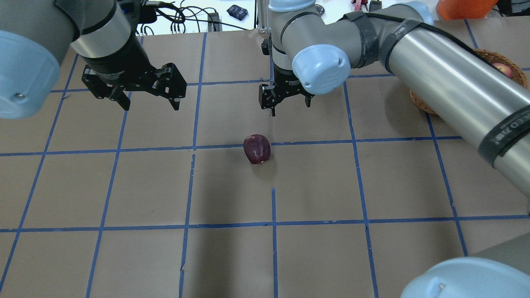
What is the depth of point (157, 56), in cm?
105.2
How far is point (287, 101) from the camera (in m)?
0.94
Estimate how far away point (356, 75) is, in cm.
97.5
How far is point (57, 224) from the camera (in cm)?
82.0
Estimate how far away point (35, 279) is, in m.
0.76
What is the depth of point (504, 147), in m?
0.28
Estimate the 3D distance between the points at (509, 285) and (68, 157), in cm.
105.8
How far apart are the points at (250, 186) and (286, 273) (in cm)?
25.0
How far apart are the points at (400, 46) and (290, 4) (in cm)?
17.3
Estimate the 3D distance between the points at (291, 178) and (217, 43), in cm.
58.5
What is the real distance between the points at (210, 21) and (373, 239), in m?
1.00
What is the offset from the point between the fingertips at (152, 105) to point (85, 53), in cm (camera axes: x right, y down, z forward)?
-1.1, -3.6, -18.1
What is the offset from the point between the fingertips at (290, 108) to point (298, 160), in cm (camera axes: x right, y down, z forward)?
3.5, 13.8, 12.5
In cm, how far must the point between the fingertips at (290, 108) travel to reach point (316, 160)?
20.4
